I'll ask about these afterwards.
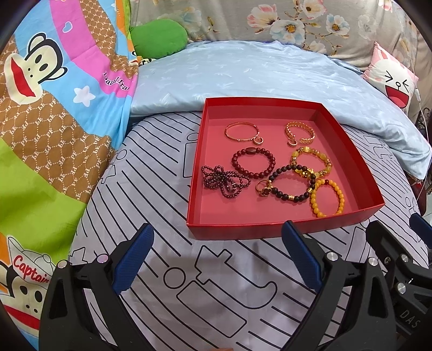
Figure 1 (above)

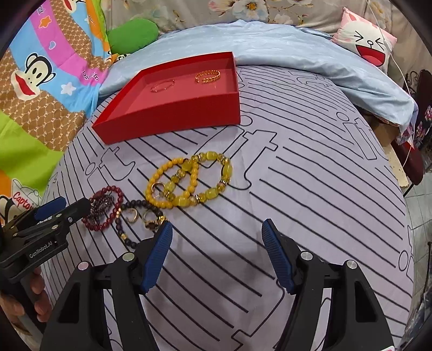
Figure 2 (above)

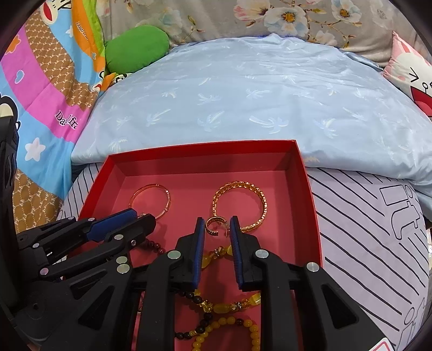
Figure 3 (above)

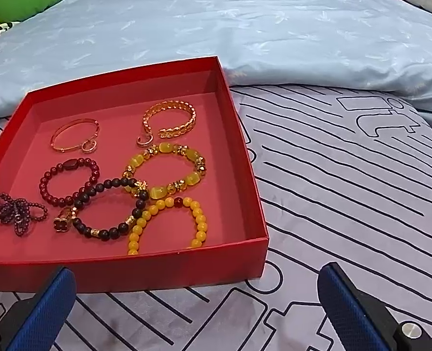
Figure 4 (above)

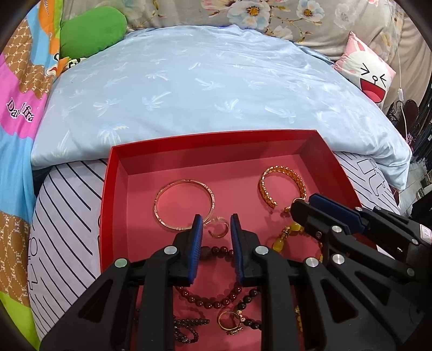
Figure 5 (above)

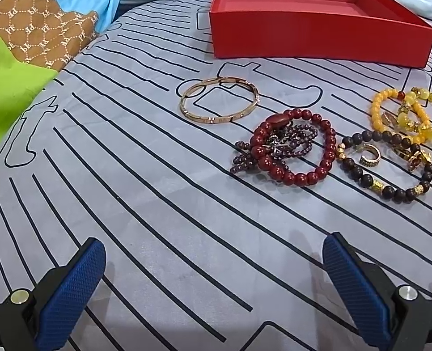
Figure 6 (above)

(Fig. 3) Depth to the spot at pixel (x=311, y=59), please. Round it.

15in

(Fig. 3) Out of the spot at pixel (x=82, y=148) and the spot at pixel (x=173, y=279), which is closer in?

the spot at pixel (x=173, y=279)

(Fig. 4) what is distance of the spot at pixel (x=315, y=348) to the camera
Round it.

6in

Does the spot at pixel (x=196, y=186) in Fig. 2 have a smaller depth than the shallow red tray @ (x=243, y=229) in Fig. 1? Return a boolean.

false

